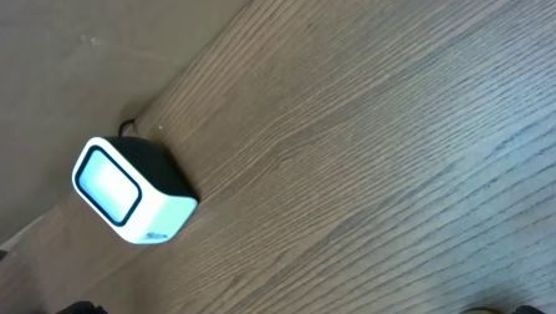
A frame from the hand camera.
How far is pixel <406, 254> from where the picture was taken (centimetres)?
Approximately 33.3 cm.

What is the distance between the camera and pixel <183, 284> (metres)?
Approximately 0.514 m.

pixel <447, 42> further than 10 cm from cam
Yes.

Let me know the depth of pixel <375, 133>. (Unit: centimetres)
Approximately 35.2 cm.

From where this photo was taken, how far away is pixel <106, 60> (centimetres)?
Approximately 45.3 cm.

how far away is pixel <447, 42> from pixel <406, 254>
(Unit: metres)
Approximately 0.177 m.

